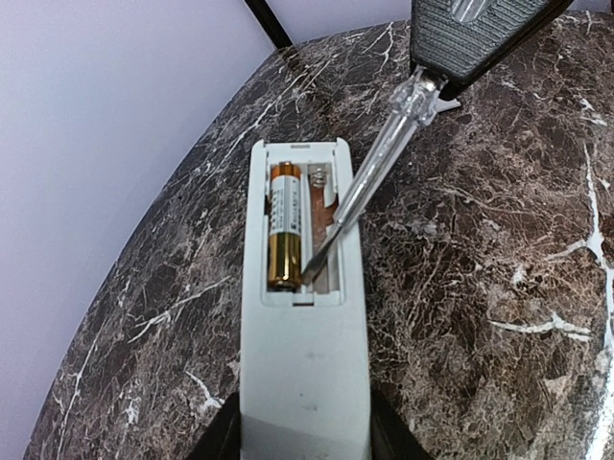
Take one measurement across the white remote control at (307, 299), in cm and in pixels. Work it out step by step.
Actual span ≈ 3.5 cm
Edges: (242, 299), (365, 299)
Span in the image = 365 - 242 = 123 px
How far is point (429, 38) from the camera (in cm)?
6.7
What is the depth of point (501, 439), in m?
0.140
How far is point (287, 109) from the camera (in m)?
0.470
